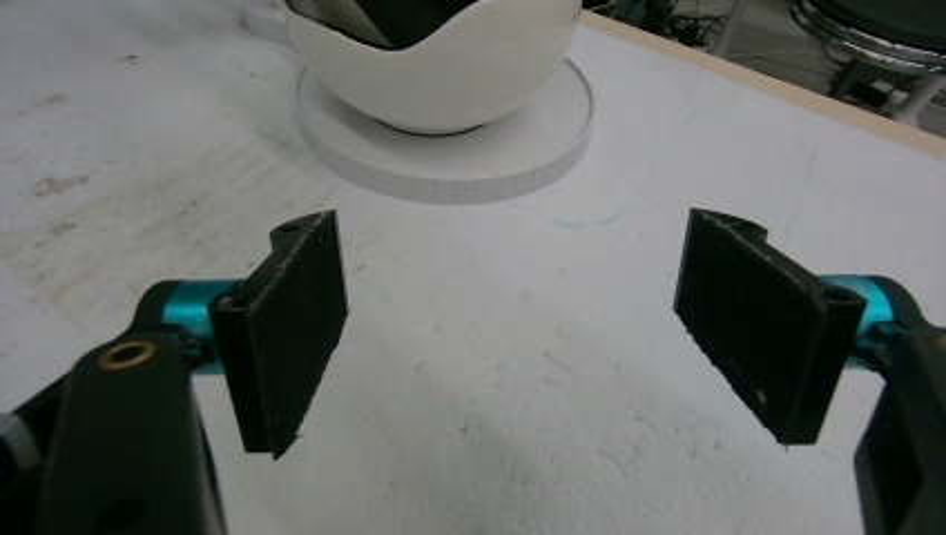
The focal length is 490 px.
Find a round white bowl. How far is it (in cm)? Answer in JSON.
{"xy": [438, 88], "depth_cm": 19.2}
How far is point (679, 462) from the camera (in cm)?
15.9
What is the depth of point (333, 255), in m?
0.109
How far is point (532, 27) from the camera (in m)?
0.185
